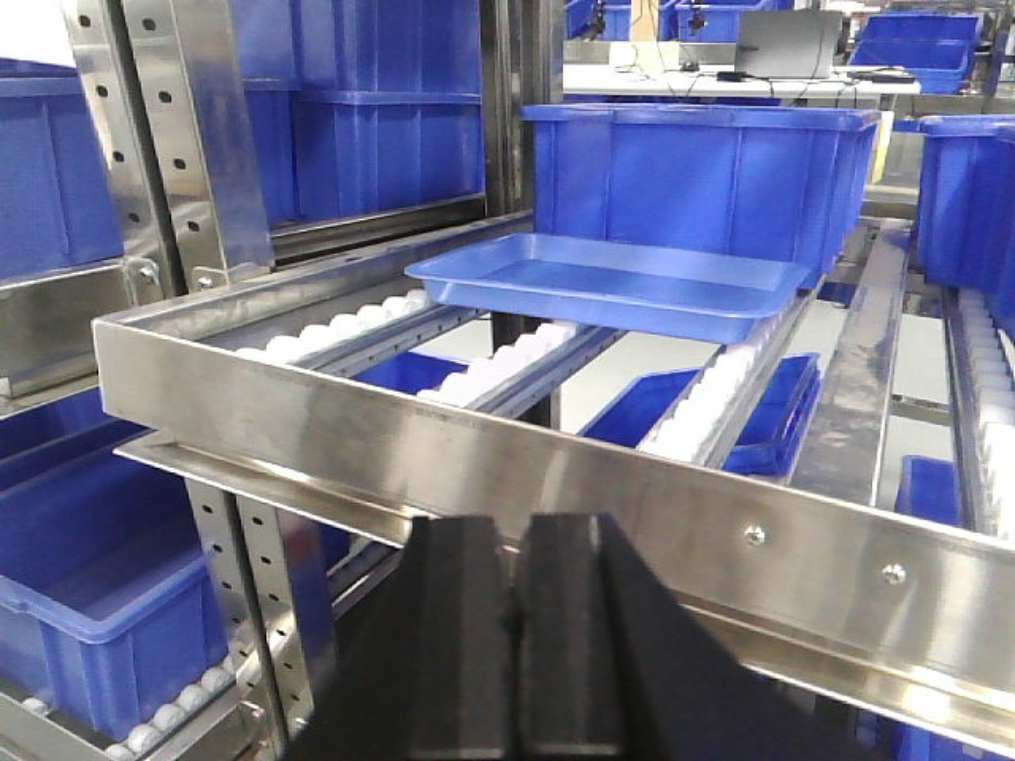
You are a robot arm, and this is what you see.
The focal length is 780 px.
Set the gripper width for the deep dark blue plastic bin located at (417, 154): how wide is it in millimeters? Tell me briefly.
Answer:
Looks like 134 millimetres.
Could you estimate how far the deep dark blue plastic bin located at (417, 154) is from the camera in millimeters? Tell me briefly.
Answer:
Looks like 1002 millimetres.
